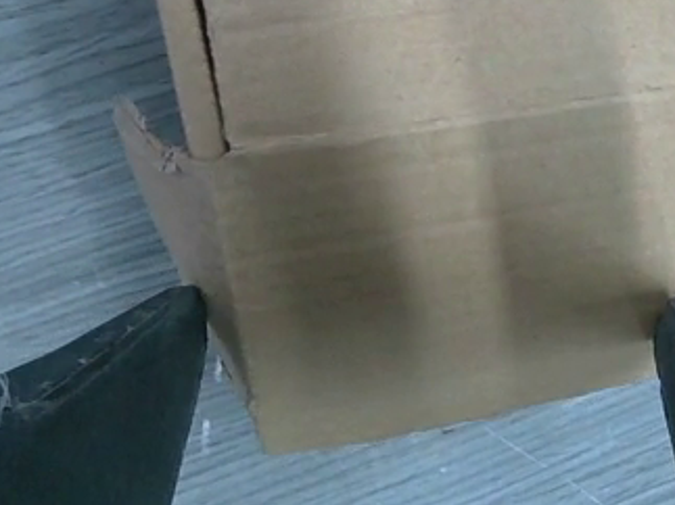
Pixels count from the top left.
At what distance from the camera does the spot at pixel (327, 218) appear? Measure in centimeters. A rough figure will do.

13

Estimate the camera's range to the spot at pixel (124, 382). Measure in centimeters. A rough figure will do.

12

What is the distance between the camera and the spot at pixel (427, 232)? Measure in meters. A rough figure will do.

0.13

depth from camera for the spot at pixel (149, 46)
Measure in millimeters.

176

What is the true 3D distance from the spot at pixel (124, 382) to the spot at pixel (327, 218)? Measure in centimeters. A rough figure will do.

4

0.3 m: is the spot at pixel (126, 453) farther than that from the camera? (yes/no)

no

